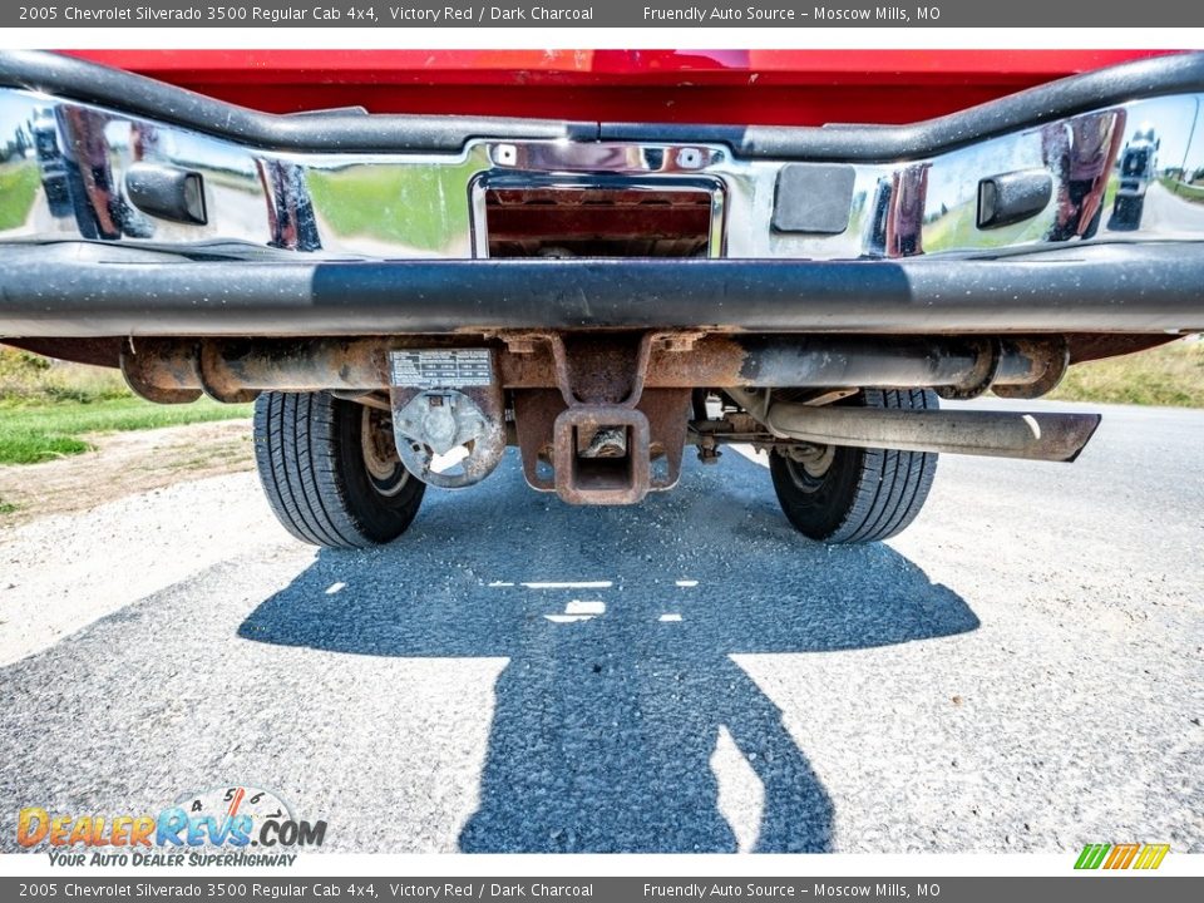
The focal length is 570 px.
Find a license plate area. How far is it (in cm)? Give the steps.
Position in the image: (600, 217)
Edge pixels: (482, 217), (720, 217)
Size in pixels = 720 - 482 = 238 px
True size ≈ 35.6 cm
Distance = focal length * true size / size in pixels = 570 * 35.6 / 238 = 85.3 cm
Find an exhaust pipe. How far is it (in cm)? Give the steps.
Position in the image: (928, 430)
Edge pixels: (729, 393), (1090, 438)
Size in pixels = sqrt((1090 - 729)^2 + (438 - 393)^2) = 364 px
True size ≈ 51.8 cm
Distance = focal length * true size / size in pixels = 570 * 51.8 / 364 = 81.1 cm
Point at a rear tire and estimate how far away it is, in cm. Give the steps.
Position in the image: (332, 470)
Edge pixels: (257, 400), (400, 534)
Size in pixels = sqrt((400 - 257)^2 + (534 - 400)^2) = 196 px
True size ≈ 40.8 cm
Distance = focal length * true size / size in pixels = 570 * 40.8 / 196 = 118.7 cm
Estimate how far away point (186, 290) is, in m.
0.584
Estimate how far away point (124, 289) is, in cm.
57.7
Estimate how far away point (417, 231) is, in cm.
71.8
